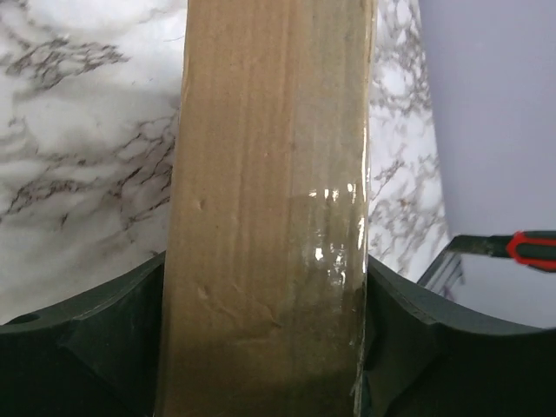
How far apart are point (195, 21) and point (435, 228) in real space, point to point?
63.9 cm

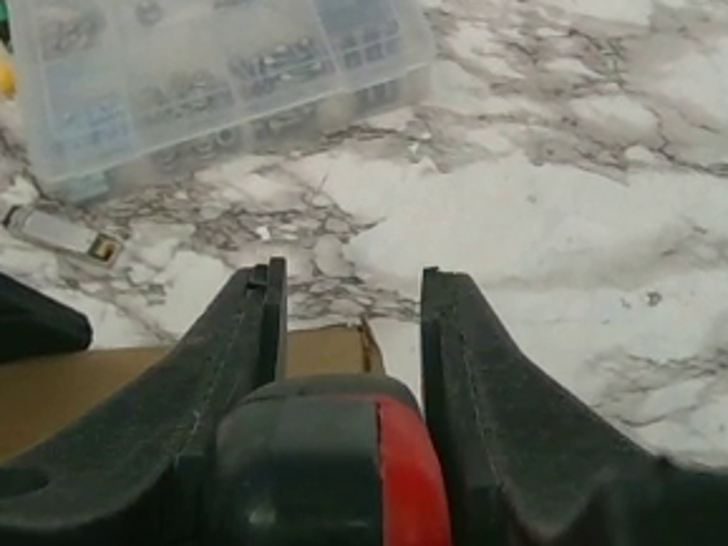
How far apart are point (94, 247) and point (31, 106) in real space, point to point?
7.7 cm

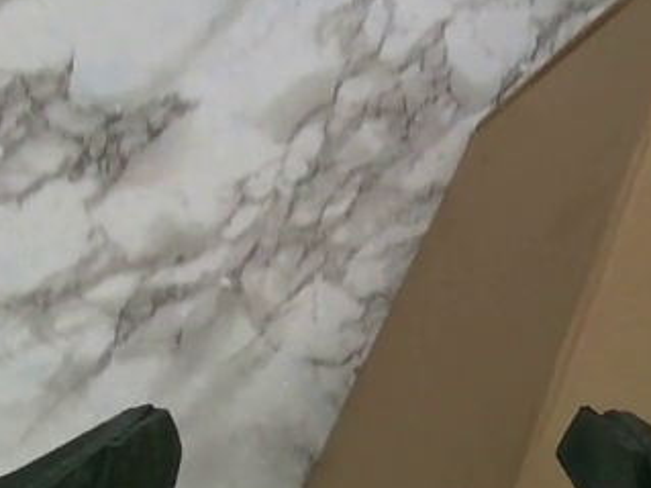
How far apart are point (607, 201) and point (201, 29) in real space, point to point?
24.3 cm

